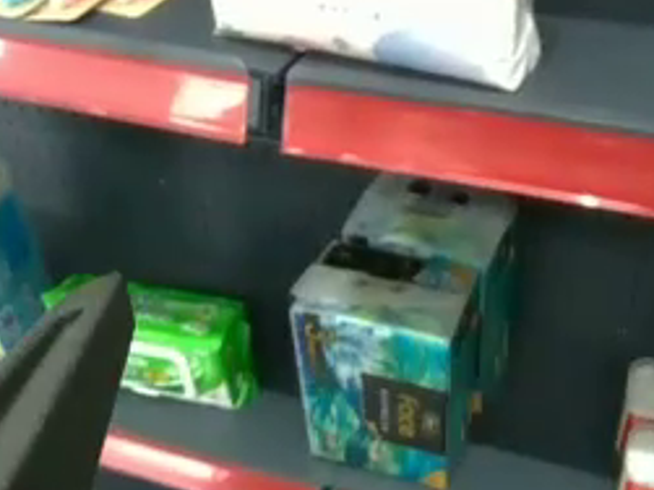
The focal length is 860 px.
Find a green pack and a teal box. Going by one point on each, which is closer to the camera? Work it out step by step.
Green pack: at (186, 360), depth ≈ 75.7 cm
Teal box: at (379, 314), depth ≈ 64.3 cm
Compare the depths: 64.3 < 75.7
Answer: teal box
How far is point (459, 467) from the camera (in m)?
0.763
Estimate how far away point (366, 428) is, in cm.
72.0
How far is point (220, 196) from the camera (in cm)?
84.2
